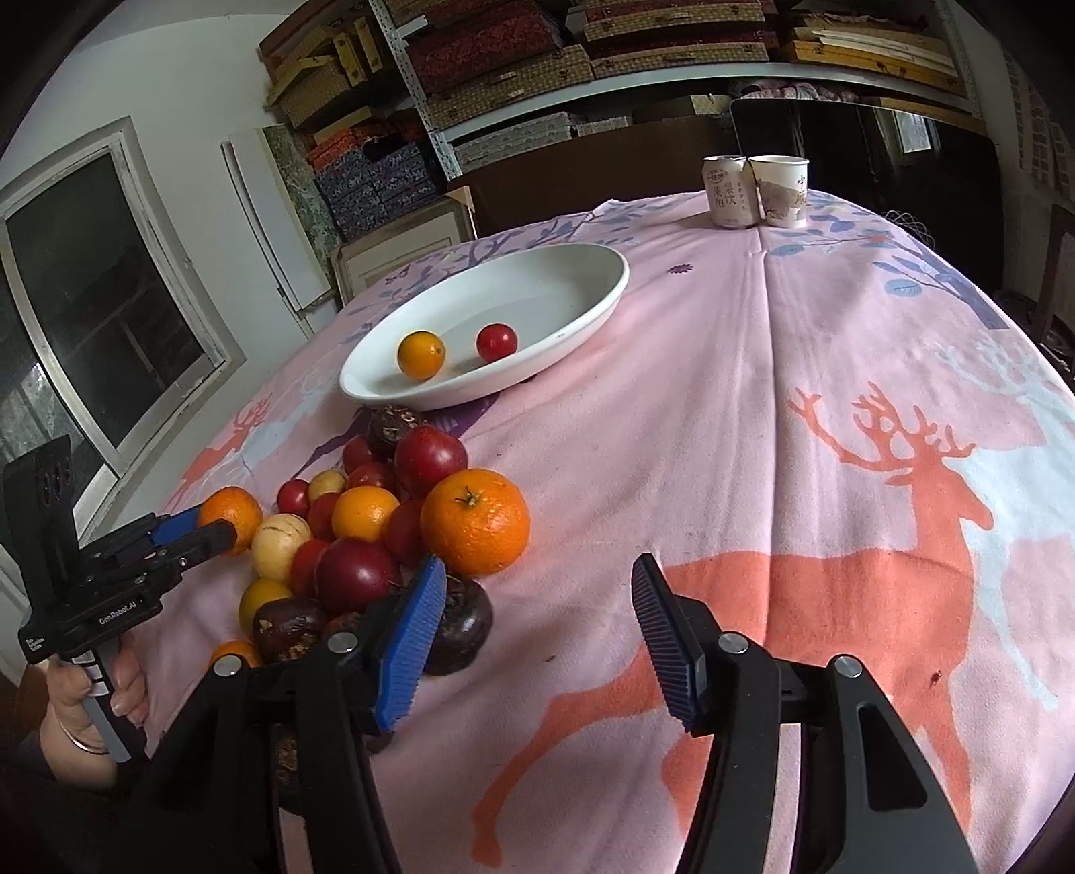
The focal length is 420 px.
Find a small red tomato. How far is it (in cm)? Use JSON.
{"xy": [498, 341], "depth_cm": 28.7}
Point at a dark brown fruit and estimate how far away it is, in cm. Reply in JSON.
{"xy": [464, 626], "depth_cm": 13.7}
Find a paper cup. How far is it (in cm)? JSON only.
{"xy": [781, 174], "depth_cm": 31.9}
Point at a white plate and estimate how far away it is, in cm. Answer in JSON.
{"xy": [557, 292], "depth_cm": 35.8}
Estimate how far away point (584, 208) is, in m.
1.113
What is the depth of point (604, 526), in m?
0.170
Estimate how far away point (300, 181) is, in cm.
120.6
